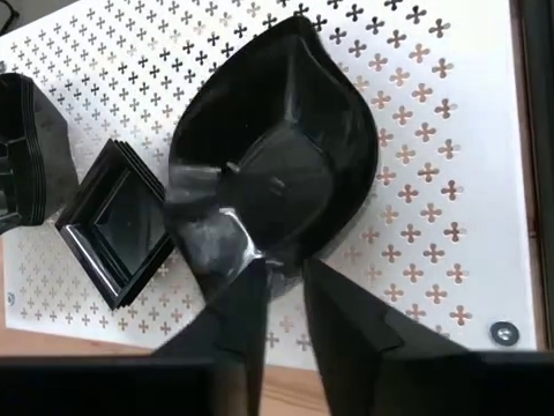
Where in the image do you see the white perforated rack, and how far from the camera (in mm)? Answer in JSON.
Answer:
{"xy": [432, 266], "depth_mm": 149}

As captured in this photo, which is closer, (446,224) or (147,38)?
(446,224)

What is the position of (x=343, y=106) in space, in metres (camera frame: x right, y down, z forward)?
(0.022, -0.034, 0.128)

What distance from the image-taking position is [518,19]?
244 mm

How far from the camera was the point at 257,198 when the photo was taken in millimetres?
139

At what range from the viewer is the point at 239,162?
0.143m

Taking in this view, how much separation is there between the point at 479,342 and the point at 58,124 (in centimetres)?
24.6

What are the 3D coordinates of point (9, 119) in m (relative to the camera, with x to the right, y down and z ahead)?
(-0.171, -0.056, 0.227)

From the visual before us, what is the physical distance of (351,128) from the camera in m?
0.127

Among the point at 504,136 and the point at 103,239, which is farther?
the point at 103,239

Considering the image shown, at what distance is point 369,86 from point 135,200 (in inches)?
5.03

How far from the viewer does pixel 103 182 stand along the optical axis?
0.193 metres

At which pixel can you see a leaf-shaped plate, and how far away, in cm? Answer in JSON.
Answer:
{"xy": [282, 162], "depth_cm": 13.5}

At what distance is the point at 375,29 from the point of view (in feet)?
0.520

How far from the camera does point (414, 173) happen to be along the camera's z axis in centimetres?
15.2

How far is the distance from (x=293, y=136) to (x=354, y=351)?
0.085m

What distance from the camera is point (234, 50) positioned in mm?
186

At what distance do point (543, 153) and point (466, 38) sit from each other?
134 millimetres

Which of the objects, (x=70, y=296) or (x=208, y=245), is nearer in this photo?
(x=208, y=245)
